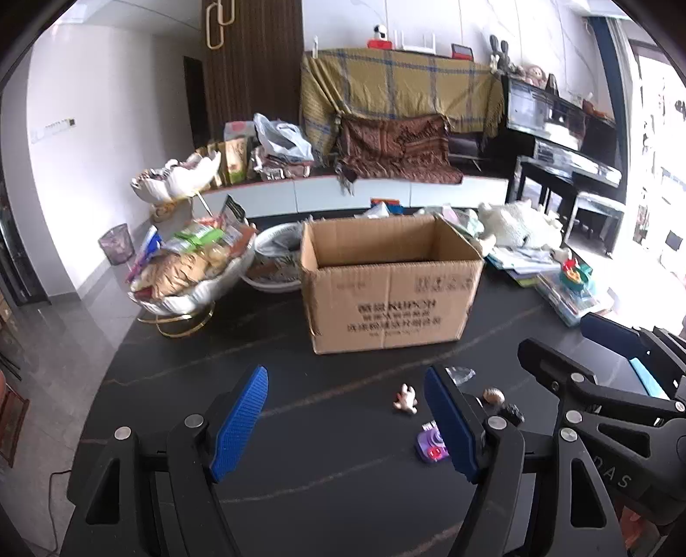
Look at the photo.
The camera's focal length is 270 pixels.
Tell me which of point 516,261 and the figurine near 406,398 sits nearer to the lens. The figurine near 406,398 is closer.
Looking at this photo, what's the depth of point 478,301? Somewhere near 47.8 cm.
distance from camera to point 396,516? Around 20.0 cm.
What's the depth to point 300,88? Its depth is about 137.6 cm.
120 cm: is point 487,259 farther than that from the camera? No
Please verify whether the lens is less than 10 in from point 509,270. No
